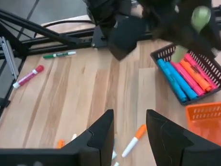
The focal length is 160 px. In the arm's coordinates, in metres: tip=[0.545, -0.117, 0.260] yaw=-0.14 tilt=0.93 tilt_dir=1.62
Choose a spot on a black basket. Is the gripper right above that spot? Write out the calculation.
Black basket: at (203, 72)
Spot straight below the gripper: (150, 160)
Gap right in the image ≈ 0.147 m
Gap up in the image ≈ 0.181 m
Image right, in the arm's axes = (cos(yaw), sin(yaw)) = (cos(-0.14), sin(-0.14)) = (0.990, -0.140)
Image up, in the arm's axes = (-sin(yaw), cos(yaw)) = (0.140, 0.990)
Move = gap right · image right + gap up · image up = 0.147 · (0.990, -0.140) + 0.181 · (0.140, 0.990) = (0.171, 0.159) m
New position = tip + move = (0.545, -0.117) + (0.171, 0.159) = (0.716, 0.042) m
Length of the move = √(0.171² + 0.159²) = 0.233 m
Lined up (within 0.02 m)? 0.233 ≥ 0.02, so no
